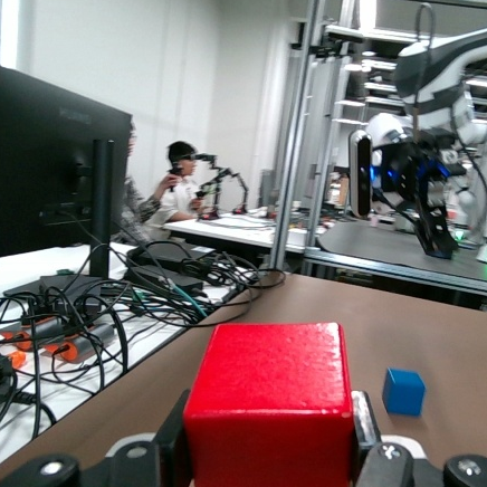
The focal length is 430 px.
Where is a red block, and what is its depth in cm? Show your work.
Pixel: (269, 407)
Edge pixels: (184, 417), (352, 417)
Span in the image = 352 − 184 = 168 px
Physical span ≈ 4.8 cm
Depth = focal length × physical span / span in the image = 430 × 4.8 / 168 = 12.3 cm
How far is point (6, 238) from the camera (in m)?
0.743
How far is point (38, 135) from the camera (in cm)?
77.9
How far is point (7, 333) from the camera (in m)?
0.656
